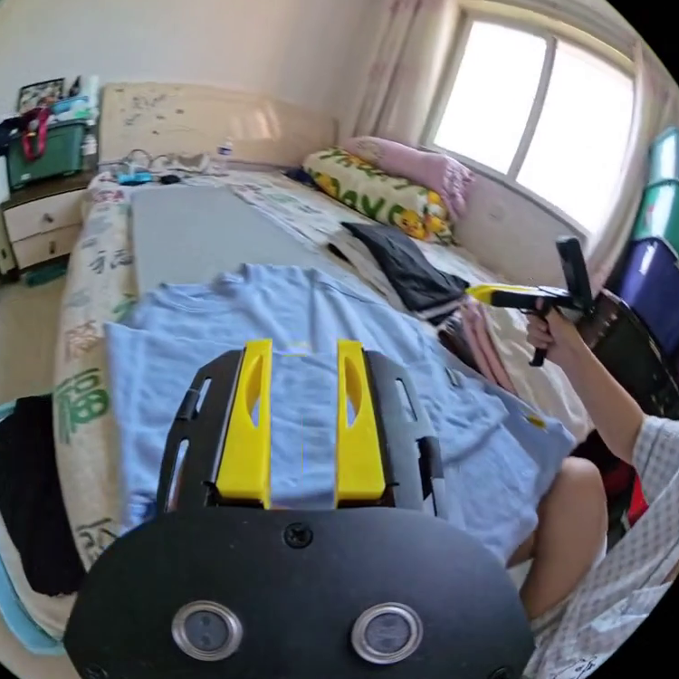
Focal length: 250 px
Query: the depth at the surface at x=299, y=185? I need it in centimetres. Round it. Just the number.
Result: 151
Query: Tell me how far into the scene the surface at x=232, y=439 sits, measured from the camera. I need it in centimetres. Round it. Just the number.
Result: 7
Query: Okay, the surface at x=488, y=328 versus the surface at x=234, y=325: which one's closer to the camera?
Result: surface at x=234, y=325
